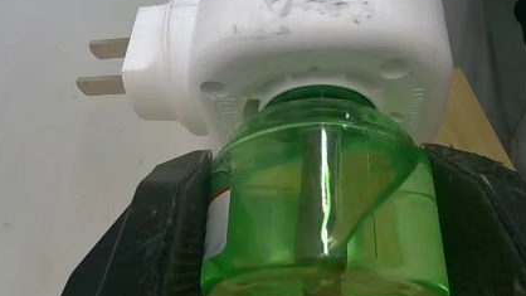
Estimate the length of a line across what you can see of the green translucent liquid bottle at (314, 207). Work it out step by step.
True size ≈ 3.6 cm
Opposite edges: (209, 207), (436, 207)
Apparent size = 436 − 209 = 227 px
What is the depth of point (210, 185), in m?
0.09
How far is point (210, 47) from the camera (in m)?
0.09
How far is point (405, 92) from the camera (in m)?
0.09
